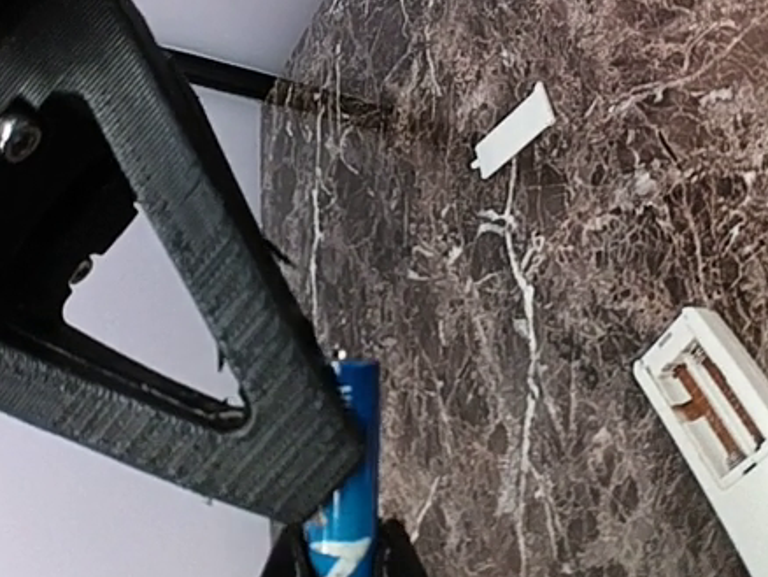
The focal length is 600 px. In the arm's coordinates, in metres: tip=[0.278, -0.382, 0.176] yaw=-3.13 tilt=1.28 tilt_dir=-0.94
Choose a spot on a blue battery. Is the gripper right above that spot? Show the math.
Blue battery: pixel (341, 535)
Going straight down, the gripper lands at: (741, 482)
Gap right in the image ≈ 0.019 m (as if seen from straight overhead; perspective puts the point's pixel left of the landing spot)
Gap up in the image ≈ 0.003 m
Image right, in the arm's axes = (cos(yaw), sin(yaw)) = (cos(-3.13), sin(-3.13)) = (-1.000, -0.012)
Image up, in the arm's axes = (-sin(yaw), cos(yaw)) = (0.012, -1.000)
Move = gap right · image right + gap up · image up = 0.019 · (-1.000, -0.012) + 0.003 · (0.012, -1.000) = (-0.019, -0.003) m
Target = tip + move = (0.278, -0.382) + (-0.019, -0.003) = (0.259, -0.385) m
Length of the move = √((-0.019)² + (-0.003)²) = 0.019 m
Lined up (within 0.02 m)? 0.019 < 0.02, so yes
